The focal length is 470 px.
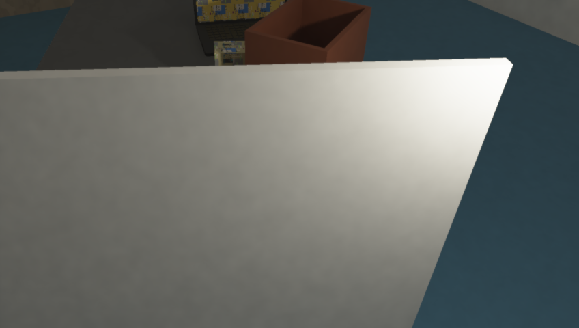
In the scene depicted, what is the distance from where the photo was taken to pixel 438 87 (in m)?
0.679

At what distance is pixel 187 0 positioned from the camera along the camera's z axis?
1769mm

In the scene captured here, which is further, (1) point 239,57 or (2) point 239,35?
(2) point 239,35

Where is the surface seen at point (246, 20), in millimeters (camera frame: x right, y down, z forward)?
(-149, -494, 1605)

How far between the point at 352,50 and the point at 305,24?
0.203 metres

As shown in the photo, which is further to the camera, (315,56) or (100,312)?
(315,56)

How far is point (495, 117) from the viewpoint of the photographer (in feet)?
8.286

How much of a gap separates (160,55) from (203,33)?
17.8cm

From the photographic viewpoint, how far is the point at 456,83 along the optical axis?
67.9 centimetres

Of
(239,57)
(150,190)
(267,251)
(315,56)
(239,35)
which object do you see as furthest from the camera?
(239,35)

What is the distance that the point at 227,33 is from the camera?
1.525m

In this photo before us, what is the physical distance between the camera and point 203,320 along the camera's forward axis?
959mm

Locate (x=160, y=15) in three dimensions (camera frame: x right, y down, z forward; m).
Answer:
(-0.454, -0.523, 1.647)

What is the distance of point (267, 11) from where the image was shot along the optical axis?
1.613 meters

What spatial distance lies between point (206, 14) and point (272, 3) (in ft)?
0.755

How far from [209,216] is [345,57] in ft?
1.826

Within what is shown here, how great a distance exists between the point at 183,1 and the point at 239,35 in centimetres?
39.7

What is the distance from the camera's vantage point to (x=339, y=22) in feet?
4.084

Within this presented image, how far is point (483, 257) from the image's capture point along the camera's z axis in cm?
175.4

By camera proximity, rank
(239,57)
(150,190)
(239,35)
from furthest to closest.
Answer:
(239,35) → (239,57) → (150,190)

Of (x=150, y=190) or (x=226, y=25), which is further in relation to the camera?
(x=226, y=25)

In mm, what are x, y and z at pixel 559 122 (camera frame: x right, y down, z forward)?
(1453, -222, 2513)

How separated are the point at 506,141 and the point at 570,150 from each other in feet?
1.011
